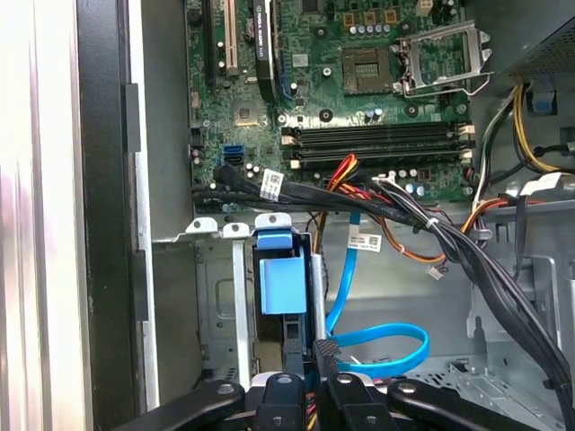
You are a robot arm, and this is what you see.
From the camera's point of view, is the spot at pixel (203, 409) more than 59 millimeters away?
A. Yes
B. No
A. Yes

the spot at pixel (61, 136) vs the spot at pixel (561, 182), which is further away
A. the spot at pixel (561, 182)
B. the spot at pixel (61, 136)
B. the spot at pixel (61, 136)

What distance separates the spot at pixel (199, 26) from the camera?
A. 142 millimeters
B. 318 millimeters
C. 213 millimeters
B. 318 millimeters

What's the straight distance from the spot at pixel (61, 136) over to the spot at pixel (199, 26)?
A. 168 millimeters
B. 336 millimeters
A. 168 millimeters

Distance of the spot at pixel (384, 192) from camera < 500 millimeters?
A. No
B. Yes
B. Yes

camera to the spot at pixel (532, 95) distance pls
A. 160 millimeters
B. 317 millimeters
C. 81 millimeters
B. 317 millimeters

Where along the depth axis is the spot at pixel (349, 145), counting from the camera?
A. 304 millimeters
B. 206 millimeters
A. 304 millimeters

